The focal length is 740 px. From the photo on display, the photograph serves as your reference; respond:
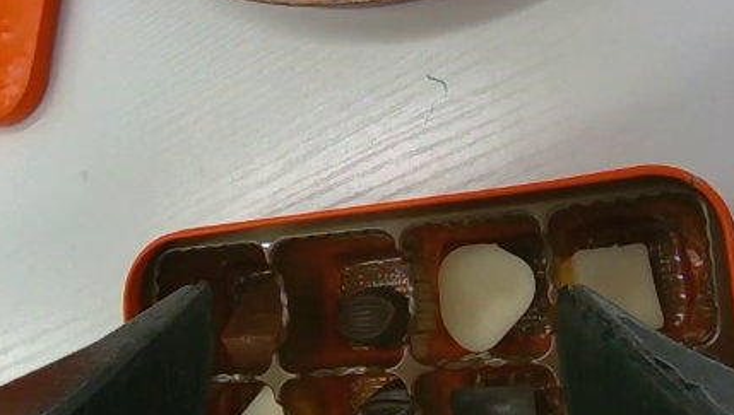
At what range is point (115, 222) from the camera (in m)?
0.32

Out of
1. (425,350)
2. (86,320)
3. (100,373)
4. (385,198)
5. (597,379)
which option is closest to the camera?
(100,373)

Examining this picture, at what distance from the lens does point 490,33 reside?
0.27 m

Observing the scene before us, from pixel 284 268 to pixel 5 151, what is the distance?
0.582 ft

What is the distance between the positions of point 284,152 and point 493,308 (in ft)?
0.35

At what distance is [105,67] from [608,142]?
21.6 cm

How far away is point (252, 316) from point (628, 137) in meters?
0.14

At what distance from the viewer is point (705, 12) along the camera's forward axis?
0.25m

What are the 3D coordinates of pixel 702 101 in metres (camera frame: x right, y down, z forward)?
(0.112, -0.035, 0.243)

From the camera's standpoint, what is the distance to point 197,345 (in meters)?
0.14

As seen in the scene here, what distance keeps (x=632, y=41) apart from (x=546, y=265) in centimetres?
8.8

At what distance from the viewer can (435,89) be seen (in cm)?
27.5

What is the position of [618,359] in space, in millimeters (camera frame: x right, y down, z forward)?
(37, 22, 106)

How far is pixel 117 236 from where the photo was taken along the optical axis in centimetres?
31.5

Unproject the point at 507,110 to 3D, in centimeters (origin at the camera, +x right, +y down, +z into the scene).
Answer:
(5.1, -3.5, 26.5)

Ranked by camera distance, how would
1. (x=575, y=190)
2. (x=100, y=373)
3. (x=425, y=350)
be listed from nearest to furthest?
(x=100, y=373)
(x=575, y=190)
(x=425, y=350)

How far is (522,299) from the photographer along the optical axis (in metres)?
0.23

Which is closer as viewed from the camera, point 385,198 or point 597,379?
point 597,379

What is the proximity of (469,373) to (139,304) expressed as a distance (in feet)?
0.36

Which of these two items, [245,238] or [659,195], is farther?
[245,238]

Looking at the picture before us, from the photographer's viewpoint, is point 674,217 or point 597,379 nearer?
point 597,379

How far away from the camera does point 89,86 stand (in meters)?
0.33

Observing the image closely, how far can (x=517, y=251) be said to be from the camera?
0.766 ft
